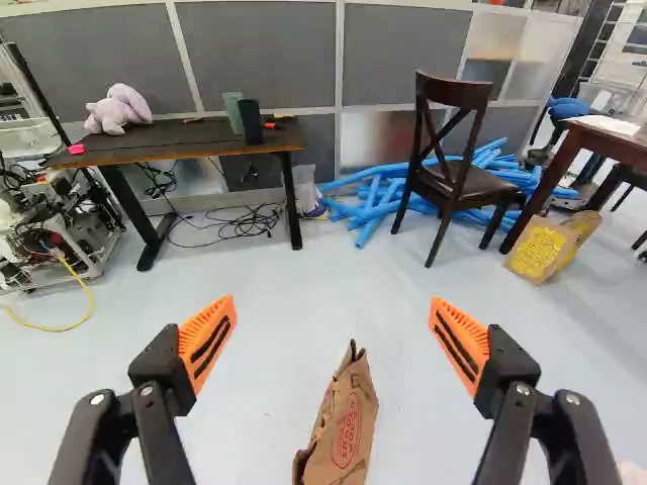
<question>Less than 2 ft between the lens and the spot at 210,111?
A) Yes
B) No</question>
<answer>B</answer>
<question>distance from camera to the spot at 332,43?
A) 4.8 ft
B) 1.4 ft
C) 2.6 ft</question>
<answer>A</answer>
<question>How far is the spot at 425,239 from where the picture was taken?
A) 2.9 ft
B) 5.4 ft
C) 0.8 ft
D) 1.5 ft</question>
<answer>B</answer>
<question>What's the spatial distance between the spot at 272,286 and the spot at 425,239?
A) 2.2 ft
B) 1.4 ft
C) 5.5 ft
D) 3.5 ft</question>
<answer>D</answer>
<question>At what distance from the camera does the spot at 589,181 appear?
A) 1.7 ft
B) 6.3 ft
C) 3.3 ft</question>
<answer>B</answer>
